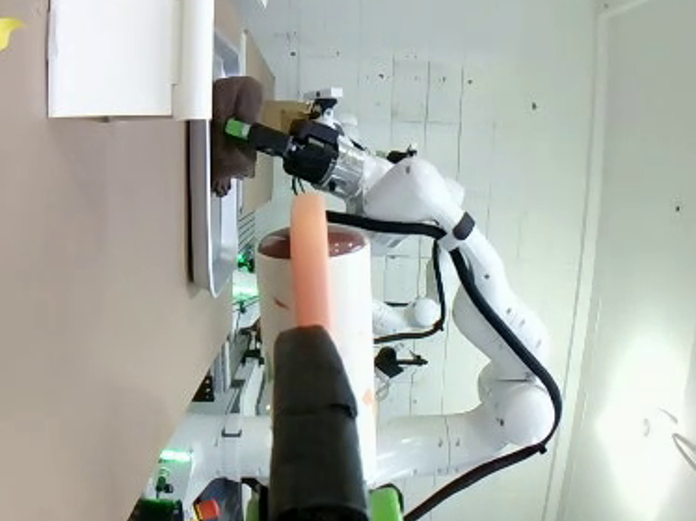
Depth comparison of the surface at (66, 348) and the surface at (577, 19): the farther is the surface at (577, 19).
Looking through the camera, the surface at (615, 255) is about 3.73 m away.
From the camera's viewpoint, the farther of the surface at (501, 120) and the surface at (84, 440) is the surface at (501, 120).
